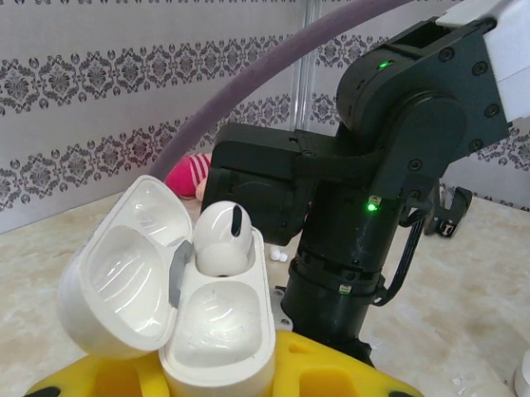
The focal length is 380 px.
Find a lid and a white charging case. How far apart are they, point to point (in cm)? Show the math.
Lid: pixel (118, 277), depth ≈ 7.3 cm
White charging case: pixel (219, 363), depth ≈ 6.8 cm
Difference in the image plane ≈ 2.5 cm
Depth difference = 7.3 - 6.8 = 0.5 cm
Straight-line distance = √(difference in the image plane² + depth difference²) = √(2.5² + 0.5²) = 2.5 cm
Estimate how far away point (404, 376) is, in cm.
34.1
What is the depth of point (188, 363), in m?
0.068
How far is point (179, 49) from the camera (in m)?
0.668
